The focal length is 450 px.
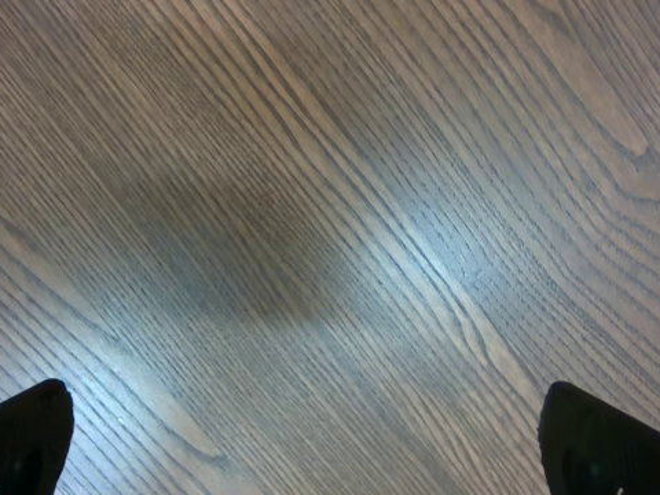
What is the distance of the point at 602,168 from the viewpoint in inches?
9.55

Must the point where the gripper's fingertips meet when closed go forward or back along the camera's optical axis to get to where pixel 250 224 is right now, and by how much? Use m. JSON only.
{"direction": "forward", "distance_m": 0.135}

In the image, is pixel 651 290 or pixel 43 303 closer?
pixel 43 303

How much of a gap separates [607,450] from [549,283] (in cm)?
19.1

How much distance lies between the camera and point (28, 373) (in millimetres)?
230

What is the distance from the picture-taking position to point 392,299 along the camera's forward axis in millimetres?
241

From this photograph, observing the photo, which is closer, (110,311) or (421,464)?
(110,311)

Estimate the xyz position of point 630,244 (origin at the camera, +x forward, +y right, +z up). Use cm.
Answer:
(24.9, 16.1, 0.2)

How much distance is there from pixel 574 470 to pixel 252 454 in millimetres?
200

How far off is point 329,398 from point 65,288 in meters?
0.153

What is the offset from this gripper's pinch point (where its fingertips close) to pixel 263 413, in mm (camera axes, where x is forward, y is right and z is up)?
(148, -30, -57)

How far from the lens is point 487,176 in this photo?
0.238m

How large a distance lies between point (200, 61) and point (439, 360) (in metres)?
0.201

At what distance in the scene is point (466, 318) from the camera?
9.70 inches

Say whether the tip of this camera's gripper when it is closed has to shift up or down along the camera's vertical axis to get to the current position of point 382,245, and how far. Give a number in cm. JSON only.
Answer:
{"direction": "up", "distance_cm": 3.5}

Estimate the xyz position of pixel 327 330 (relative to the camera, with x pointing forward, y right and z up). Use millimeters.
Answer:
(241, -2, -45)

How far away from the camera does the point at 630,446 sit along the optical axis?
0.070 meters

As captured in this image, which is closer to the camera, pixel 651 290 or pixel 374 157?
pixel 374 157

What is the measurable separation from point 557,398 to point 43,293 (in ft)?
0.784

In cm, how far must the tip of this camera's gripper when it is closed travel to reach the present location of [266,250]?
14.4

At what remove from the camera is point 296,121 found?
0.226 meters

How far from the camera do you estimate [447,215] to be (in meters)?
0.238

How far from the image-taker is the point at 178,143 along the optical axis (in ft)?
0.729

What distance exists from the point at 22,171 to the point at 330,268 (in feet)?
0.546

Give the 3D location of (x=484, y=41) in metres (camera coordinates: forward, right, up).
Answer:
(0.229, 0.077, 0.103)
